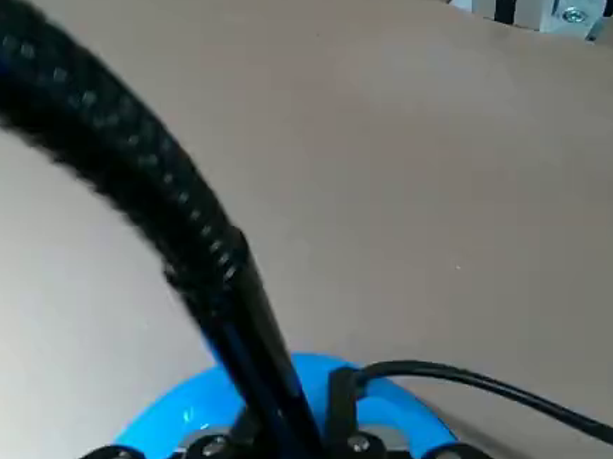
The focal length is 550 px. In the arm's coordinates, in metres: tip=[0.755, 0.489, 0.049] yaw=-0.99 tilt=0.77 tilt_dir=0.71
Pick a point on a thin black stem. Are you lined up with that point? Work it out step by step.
Thin black stem: pixel (216, 267)
Going straight down, the gripper lands at: (308, 397)
Gap right in the picture ≈ 0.007 m (measured parallel to the ground, though from here the point appears left of the landing spot)
Gap up in the picture ≈ -0.015 m (measured parallel to the ground, though from here the point appears above the landing spot)
Picture right, in the arm's axes = (cos(yaw), sin(yaw)) = (cos(-0.99), sin(-0.99)) = (0.549, -0.836)
Picture up, in the arm's axes = (-sin(yaw), cos(yaw)) = (0.836, 0.549)
Move = gap right × picture right + gap up × picture up = 0.007 × (0.549, -0.836) + (-0.015) × (0.836, 0.549) = (-0.009, -0.014) m
Goal = tip + move = (0.755, 0.489) + (-0.009, -0.014) = (0.746, 0.475) m
Distance to move = √((-0.009)² + (-0.014)²) = 0.017 m
Lined up (within 0.02 m)? 0.017 < 0.02, so yes
